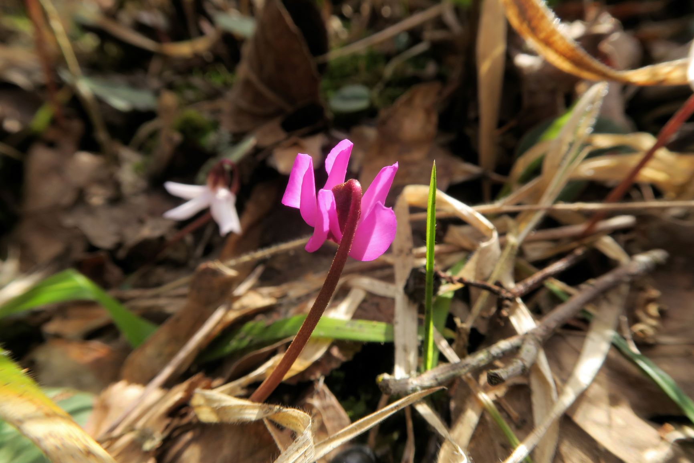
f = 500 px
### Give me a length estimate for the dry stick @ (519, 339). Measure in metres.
about 0.054 metres

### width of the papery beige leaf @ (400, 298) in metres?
about 0.004 metres

